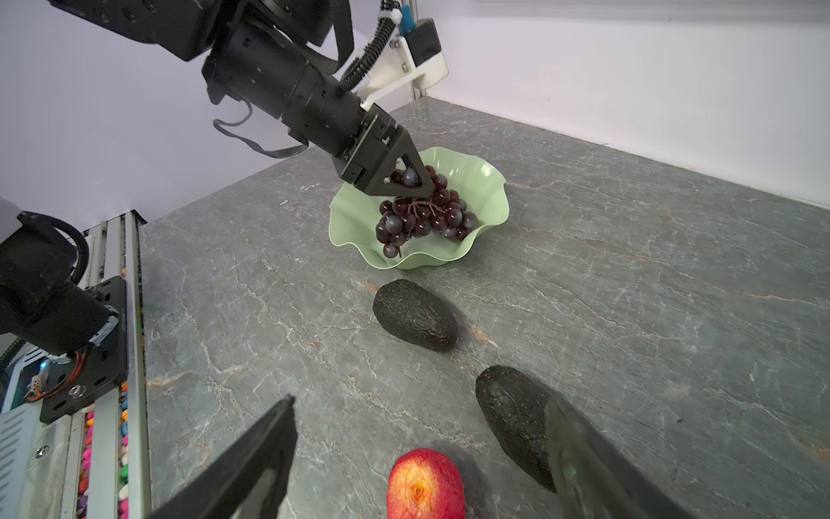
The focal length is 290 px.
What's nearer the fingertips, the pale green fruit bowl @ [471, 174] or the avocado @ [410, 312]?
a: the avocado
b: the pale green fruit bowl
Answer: a
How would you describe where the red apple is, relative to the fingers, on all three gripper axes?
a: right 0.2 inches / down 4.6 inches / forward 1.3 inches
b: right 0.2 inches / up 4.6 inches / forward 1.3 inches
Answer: a
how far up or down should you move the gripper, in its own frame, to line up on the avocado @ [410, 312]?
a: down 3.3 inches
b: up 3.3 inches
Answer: a
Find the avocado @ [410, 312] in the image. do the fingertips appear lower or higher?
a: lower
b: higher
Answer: a
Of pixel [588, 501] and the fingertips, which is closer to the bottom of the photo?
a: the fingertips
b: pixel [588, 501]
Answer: b
